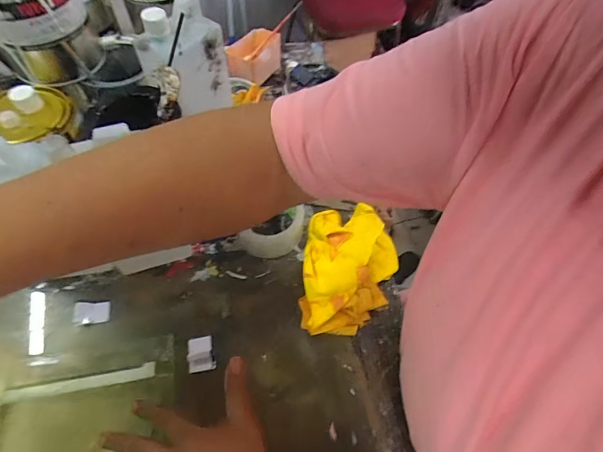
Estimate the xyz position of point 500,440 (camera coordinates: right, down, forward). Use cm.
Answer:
(13.5, 14.5, 24.7)

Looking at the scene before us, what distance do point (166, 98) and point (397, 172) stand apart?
0.286m

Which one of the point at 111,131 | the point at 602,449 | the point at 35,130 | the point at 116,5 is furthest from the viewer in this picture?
the point at 116,5

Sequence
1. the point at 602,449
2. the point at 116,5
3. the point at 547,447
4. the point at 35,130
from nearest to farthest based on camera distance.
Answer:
1. the point at 602,449
2. the point at 547,447
3. the point at 35,130
4. the point at 116,5

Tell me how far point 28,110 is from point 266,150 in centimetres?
35.1

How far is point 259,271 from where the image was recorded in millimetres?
522

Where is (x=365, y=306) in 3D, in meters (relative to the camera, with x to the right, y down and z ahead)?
(0.082, 0.104, 0.476)

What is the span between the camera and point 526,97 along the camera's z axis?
0.209m

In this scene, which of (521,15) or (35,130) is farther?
(35,130)

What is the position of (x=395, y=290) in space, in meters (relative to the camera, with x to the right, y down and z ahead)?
(0.129, 0.089, 0.510)

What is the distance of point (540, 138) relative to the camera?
0.212 meters

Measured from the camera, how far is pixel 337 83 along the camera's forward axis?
0.891ft

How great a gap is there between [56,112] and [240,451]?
17.55 inches

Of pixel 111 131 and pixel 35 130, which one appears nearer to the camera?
pixel 111 131

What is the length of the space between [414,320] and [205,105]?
39.8 cm

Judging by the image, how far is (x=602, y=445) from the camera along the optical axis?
18.9cm

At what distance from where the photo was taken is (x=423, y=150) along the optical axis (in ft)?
0.856

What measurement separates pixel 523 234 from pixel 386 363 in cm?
28.8

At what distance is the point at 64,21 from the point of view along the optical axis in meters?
0.425

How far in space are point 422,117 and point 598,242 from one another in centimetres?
12.8

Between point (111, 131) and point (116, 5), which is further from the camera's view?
point (116, 5)

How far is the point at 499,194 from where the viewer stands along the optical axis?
0.241 metres

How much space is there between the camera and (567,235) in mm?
211
